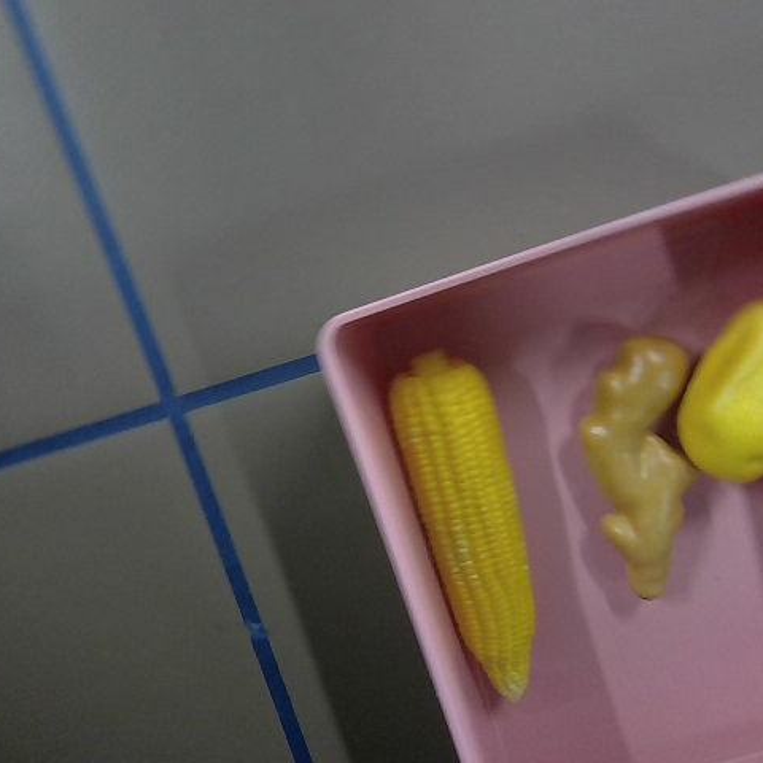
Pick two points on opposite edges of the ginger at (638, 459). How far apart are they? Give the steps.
True span: about 13.5 cm
Edge pixels: (630, 341), (648, 598)
Span in pixels = sqrt((648 - 630)^2 + (598 - 341)^2) = 258 px
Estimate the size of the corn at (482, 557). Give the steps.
True span: about 18.3 cm
Edge pixels: (427, 355), (520, 695)
Span in pixels = sqrt((520 - 427)^2 + (695 - 355)^2) = 352 px
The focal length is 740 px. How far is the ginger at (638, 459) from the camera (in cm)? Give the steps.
Depth = focal length * true span / span in pixels = 740 * 13.5 / 258 = 38.7 cm
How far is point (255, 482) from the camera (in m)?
0.40
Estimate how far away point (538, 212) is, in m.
0.38
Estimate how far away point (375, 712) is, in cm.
42.2
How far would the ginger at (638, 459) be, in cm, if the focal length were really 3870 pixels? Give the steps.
Depth = focal length * true span / span in pixels = 3870 * 13.5 / 258 = 202.5 cm
